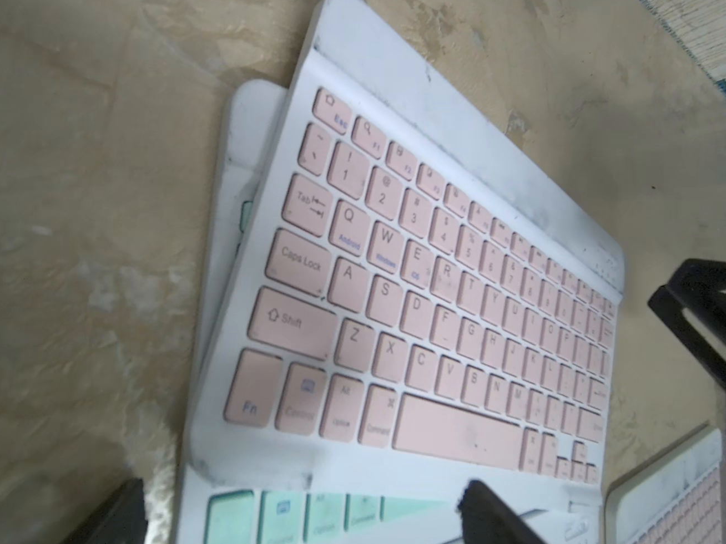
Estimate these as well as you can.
**Question:** Pixel <385, 68> is how far from the mint keypad located at <284, 522>, in centimeters? Return JSON.
**Answer:** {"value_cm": 14.6}

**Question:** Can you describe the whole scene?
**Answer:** Two white keyboards are stacked on a glossy, mottled beige surface, the upper one with pink keys and the lower one with mint green keys. Part of another pink-keyed keyboard shows in the bottom right corner. Dark gripper tips are visible along the bottom edge, and a black object juts in from the right.

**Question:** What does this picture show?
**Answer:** A white keyboard with pink keys lies on top of another white keyboard with mint green keys on a shiny beige surface.

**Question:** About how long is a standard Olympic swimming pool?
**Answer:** An Olympic swimming pool is 50 metres long.

**Question:** Checking: how far is the mint keypad located at <284, 522> from my camera right now, in centimeters? Return JSON.
**Answer:** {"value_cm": 11.1}

**Question:** distance camera pixel <189, 410>
(in centimeters) Return JSON.
**Answer:** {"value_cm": 9.2}

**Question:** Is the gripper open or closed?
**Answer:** It's open.

